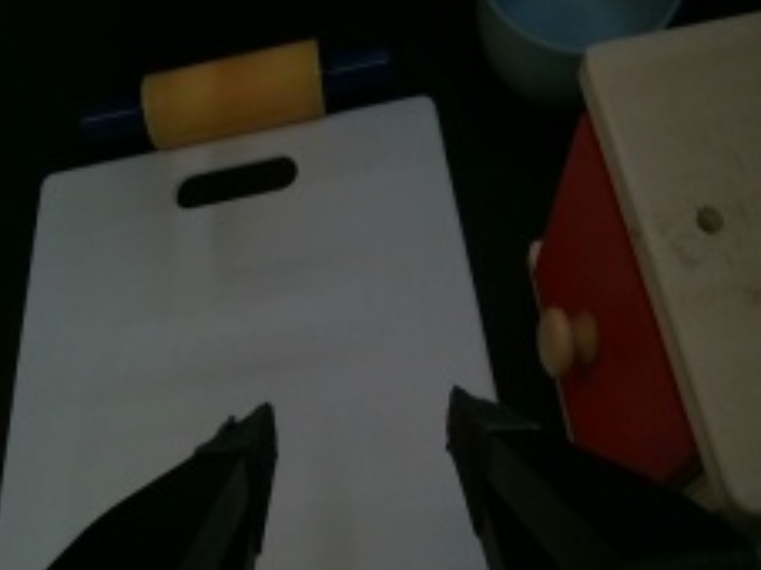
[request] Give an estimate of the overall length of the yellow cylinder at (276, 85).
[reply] About 10.8 cm.
